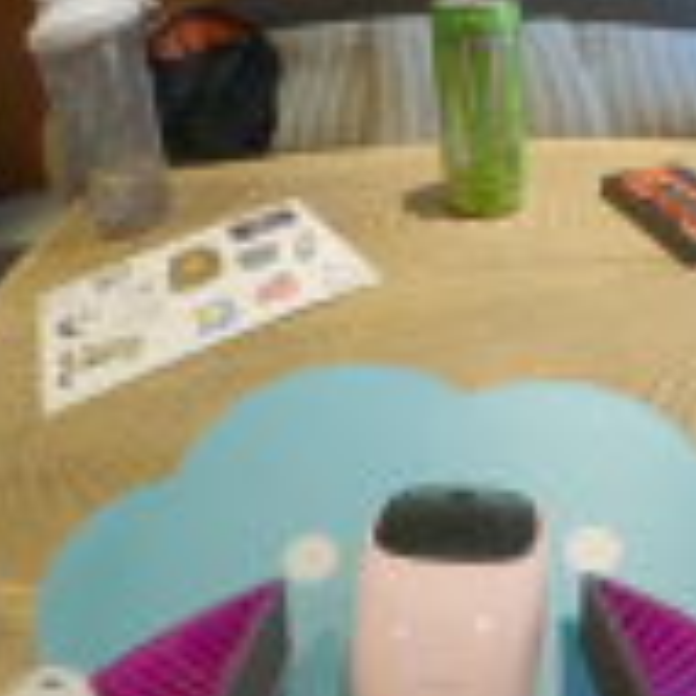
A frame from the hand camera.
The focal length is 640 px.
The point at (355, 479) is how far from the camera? 26.3 cm.
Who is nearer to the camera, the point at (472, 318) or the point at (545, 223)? The point at (472, 318).
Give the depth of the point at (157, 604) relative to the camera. 22.6 cm.
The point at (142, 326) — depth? 39.0 cm.
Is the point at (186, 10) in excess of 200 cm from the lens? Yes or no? No.
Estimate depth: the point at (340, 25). 130.6 cm.
